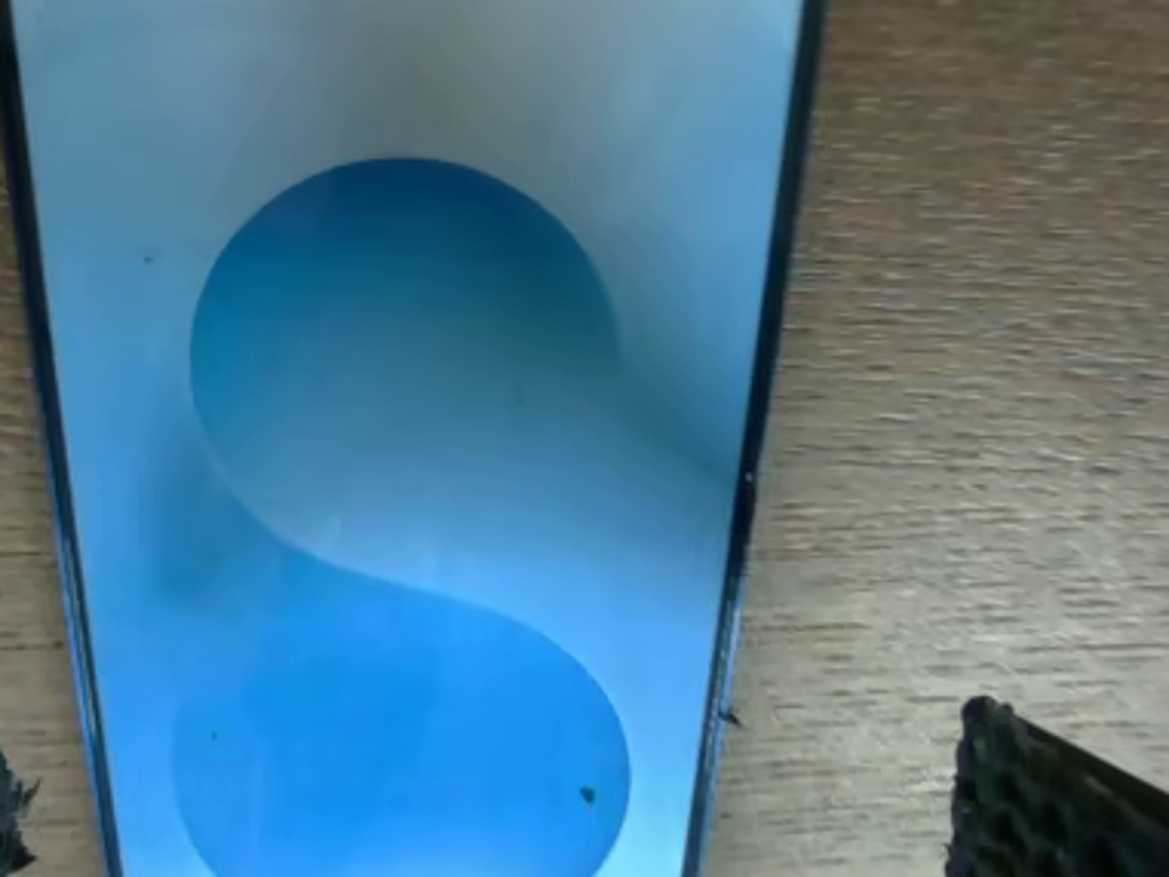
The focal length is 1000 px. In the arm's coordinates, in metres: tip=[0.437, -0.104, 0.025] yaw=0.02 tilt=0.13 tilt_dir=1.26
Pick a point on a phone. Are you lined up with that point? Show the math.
Phone: pixel (403, 96)
Where the gripper would land: (474, 644)
Error right in the image ≈ -0.007 m
Error up in the image ≈ 0.061 m
Image right, in the arm's axes = (cos(yaw), sin(yaw)) = (cos(0.02), sin(0.02)) = (1.000, 0.020)
Image up, in the arm's axes = (-sin(yaw), cos(yaw)) = (-0.020, 1.000)
Move = error right × image right + error up × image up = -0.007 × (1.000, 0.020) + 0.061 × (-0.020, 1.000) = (-0.008, 0.061) m
Goal = tip + move = (0.437, -0.104) + (-0.008, 0.061) = (0.429, -0.043) m
Length of the move = √((-0.008)² + 0.061²) = 0.062 m
Lined up (within 0.02 m)? 0.062 ≥ 0.02, so no
